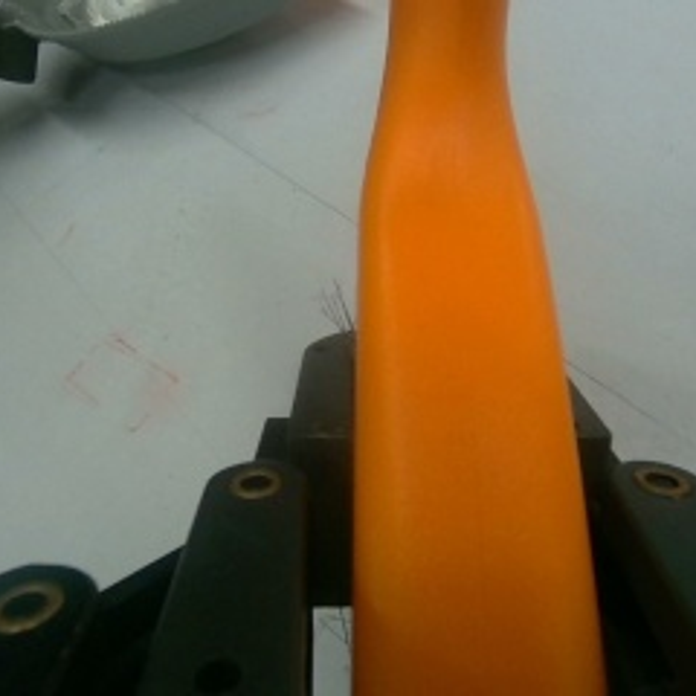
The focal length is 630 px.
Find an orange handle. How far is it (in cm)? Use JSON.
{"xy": [474, 593], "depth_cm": 6.4}
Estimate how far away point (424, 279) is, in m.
0.083
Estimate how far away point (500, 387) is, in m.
0.075
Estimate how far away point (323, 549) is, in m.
0.078
